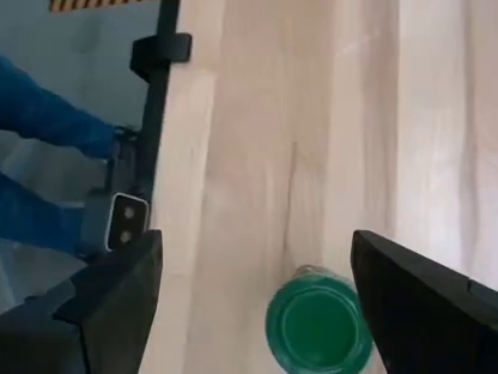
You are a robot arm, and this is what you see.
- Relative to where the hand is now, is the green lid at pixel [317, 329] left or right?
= right
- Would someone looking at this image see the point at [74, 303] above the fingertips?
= no
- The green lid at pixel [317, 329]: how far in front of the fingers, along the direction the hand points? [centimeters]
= 3.2
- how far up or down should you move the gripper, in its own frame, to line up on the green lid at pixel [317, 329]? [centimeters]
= down 5.9
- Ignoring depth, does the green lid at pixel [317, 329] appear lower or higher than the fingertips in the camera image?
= lower
